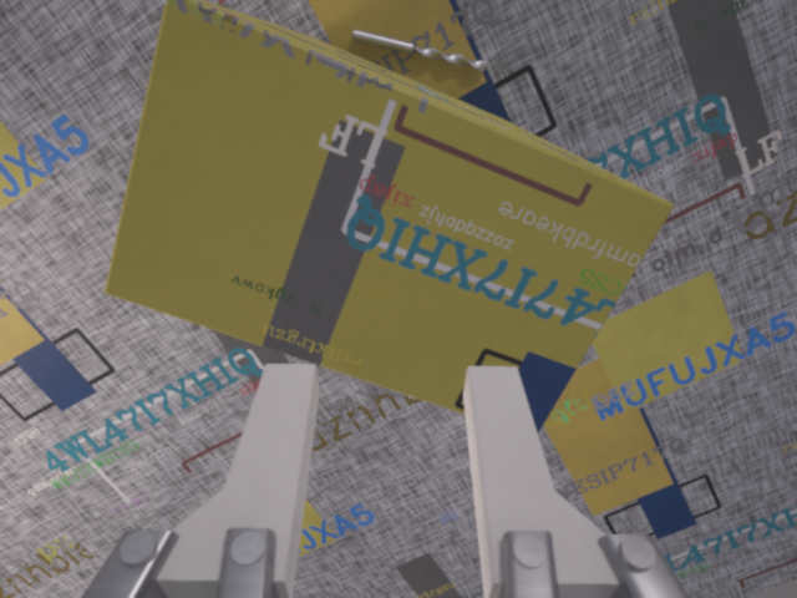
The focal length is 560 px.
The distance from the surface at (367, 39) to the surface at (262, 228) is 23.5 cm.
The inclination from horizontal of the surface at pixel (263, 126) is 0°.
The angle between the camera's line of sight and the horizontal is 67°.
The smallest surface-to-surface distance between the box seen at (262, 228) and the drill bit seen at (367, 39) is 0.7 cm.
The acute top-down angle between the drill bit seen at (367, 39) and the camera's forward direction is 76°.
